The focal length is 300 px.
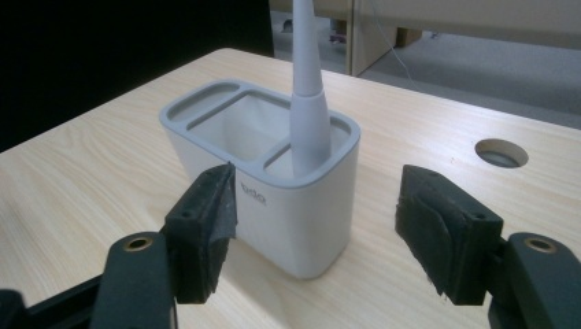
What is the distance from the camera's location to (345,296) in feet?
0.737

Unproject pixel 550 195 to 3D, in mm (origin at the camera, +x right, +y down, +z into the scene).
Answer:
(241, 29, 274)

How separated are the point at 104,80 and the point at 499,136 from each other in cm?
102.2

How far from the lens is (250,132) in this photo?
0.900 ft

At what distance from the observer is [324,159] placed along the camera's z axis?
0.577ft

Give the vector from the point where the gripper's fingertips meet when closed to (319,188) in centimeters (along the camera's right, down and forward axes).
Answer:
(0.8, 0.7, 5.3)

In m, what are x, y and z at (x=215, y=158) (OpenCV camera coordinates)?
(-0.046, -0.004, 0.185)

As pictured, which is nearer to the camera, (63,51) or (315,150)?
(315,150)

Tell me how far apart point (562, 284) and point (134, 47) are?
1128 mm

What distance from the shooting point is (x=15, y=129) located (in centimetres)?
78.7

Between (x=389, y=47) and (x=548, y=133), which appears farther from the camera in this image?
(x=389, y=47)

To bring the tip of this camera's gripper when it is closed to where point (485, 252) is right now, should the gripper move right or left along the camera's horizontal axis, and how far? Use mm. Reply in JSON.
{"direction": "right", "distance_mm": 36}

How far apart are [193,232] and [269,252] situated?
176 mm

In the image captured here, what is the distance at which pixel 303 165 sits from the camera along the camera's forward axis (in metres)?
0.177

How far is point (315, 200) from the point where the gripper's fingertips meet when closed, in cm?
5.8

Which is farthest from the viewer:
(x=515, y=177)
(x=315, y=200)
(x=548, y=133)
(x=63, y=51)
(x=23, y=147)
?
(x=63, y=51)

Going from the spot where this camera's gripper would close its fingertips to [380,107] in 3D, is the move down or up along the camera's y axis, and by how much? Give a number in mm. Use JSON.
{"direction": "up", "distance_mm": 84}

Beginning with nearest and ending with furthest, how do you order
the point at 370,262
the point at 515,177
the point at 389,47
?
1. the point at 370,262
2. the point at 515,177
3. the point at 389,47

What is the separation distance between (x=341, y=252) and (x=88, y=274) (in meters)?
0.221

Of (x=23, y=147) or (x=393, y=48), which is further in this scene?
(x=393, y=48)

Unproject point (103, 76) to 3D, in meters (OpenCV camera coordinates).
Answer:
(-0.571, -0.271, 0.907)

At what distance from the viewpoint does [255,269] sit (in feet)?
0.814

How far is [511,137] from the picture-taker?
0.335 m

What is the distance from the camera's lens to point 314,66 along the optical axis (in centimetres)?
14.4

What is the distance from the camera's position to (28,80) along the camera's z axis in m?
0.771

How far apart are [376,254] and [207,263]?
0.677 feet

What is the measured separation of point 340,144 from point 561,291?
15.0 centimetres
